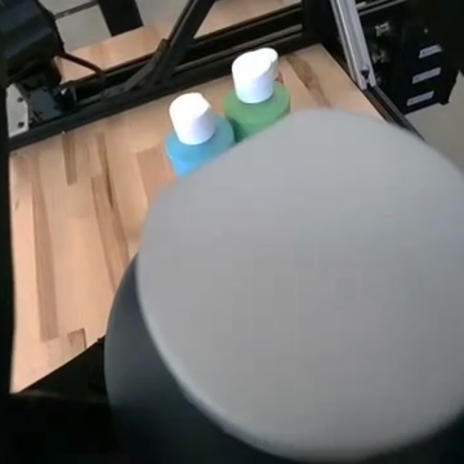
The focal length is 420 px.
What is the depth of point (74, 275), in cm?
43.6
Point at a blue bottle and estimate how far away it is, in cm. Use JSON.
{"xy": [201, 135], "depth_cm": 28.3}
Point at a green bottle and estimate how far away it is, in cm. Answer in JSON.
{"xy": [258, 102], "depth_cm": 31.2}
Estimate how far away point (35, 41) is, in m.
0.46
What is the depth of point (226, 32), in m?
0.60
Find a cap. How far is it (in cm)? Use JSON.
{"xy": [190, 110], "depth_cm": 28.9}
